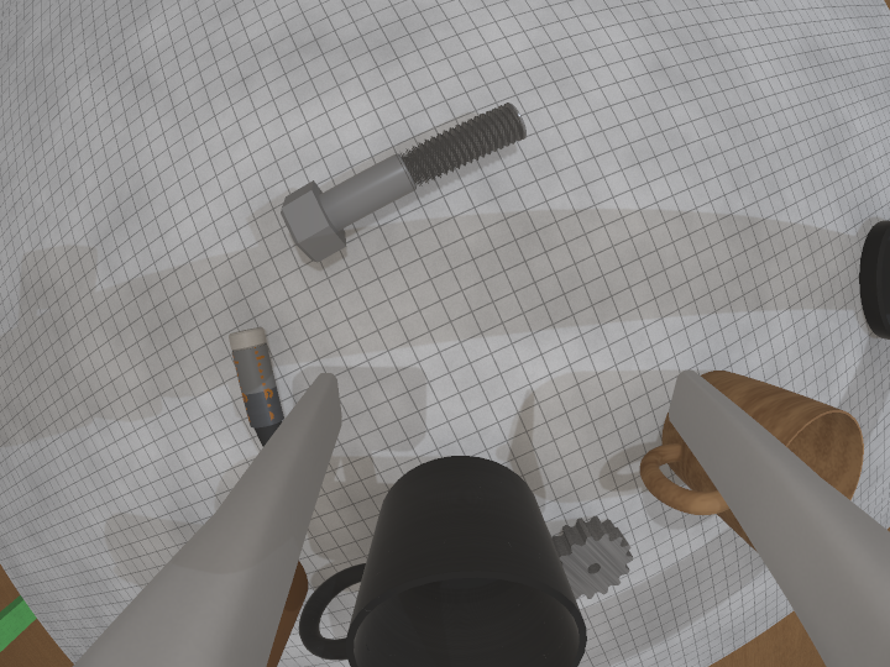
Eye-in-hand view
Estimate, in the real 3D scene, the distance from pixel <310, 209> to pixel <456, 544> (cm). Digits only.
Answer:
15
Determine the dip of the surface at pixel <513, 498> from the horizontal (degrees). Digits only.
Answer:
90
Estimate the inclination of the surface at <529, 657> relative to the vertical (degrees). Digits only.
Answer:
0
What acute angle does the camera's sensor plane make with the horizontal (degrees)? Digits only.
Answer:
7
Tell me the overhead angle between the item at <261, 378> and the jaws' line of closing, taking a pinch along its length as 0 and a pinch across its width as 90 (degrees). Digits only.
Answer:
80
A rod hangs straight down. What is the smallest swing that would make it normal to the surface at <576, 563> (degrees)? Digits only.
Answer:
0
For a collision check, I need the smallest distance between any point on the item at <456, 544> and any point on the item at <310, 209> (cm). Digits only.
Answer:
11
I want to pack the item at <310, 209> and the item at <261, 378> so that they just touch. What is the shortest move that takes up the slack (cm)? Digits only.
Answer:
4
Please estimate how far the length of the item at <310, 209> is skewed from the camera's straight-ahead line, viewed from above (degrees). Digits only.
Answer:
63
